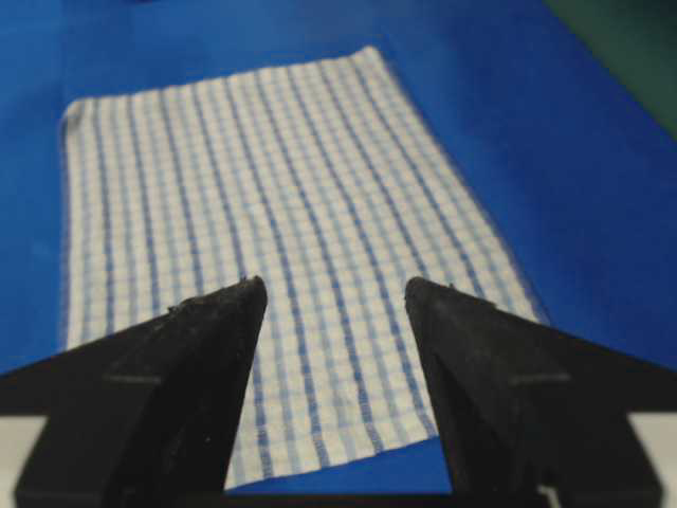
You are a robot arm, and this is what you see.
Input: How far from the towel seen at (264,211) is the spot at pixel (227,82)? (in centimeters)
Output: The distance is about 16.9 cm.
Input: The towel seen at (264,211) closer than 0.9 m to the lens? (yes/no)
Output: Yes
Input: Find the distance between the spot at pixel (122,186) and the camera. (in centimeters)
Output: About 49.6 cm.
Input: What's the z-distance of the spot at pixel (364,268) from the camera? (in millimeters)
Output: Close to 427 mm.
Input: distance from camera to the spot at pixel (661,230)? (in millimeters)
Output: It's 433 mm away.
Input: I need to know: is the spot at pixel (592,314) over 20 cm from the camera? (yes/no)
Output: Yes
